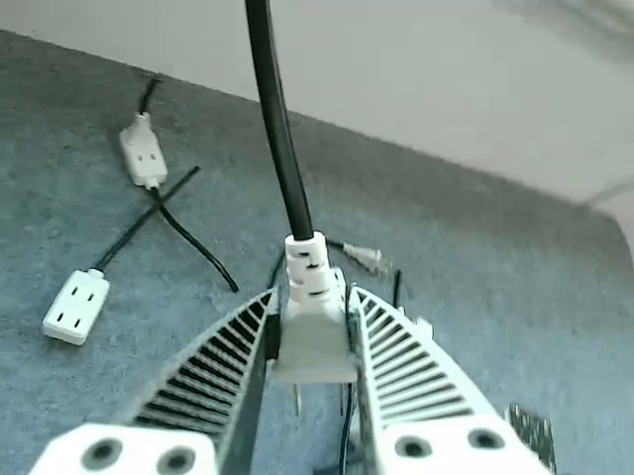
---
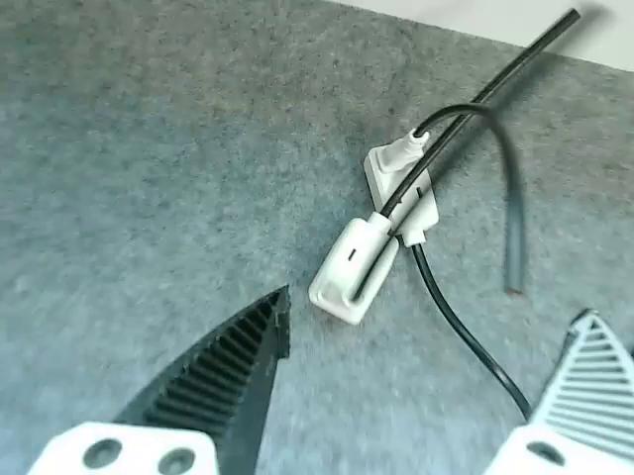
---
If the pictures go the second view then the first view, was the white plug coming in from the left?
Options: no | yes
no
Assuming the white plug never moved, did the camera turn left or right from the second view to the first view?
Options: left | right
right
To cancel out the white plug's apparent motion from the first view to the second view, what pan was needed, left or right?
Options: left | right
right
